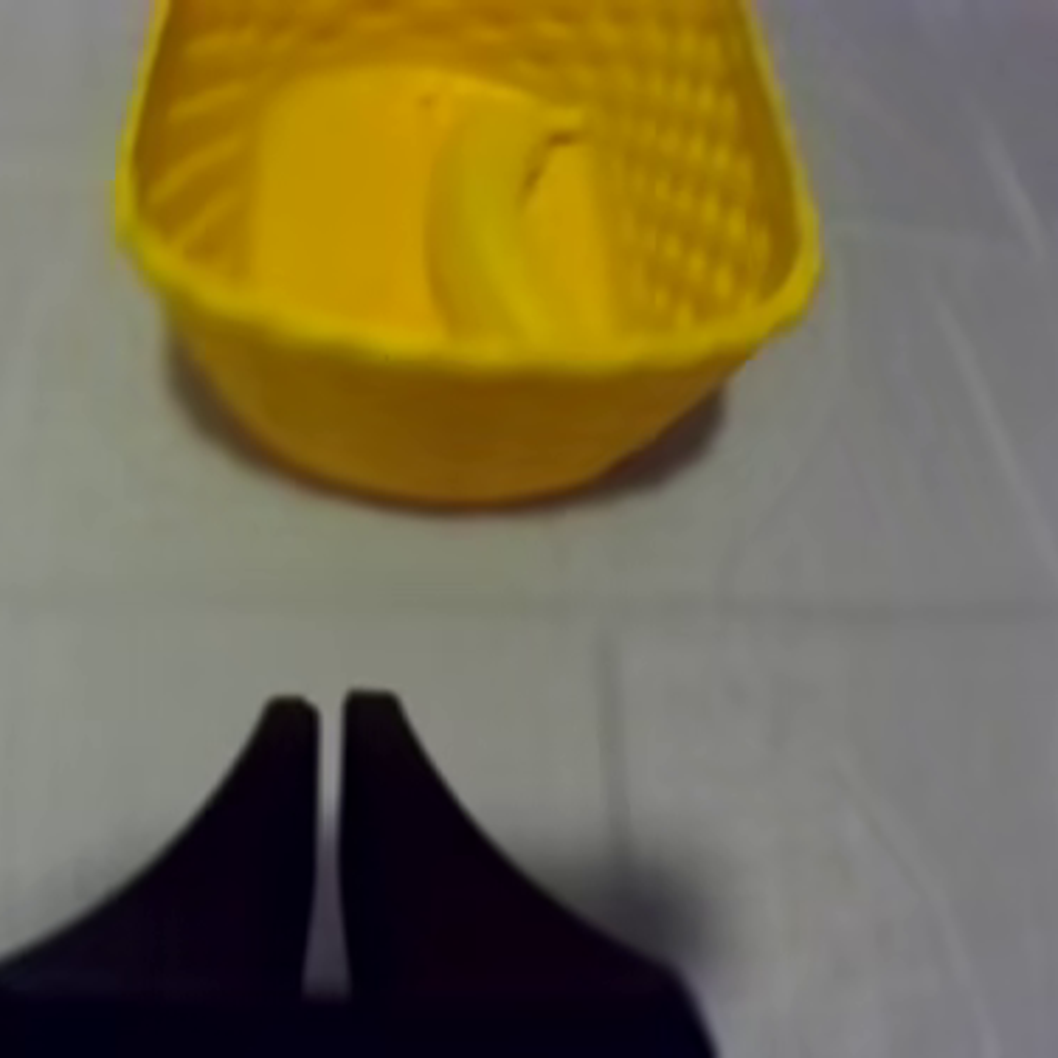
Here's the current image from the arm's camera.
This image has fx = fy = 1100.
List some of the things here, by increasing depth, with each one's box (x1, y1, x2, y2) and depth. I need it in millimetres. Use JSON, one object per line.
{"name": "yellow plastic basket", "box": [115, 0, 822, 504], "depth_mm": 313}
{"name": "yellow banana", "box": [428, 93, 580, 343], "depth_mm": 355}

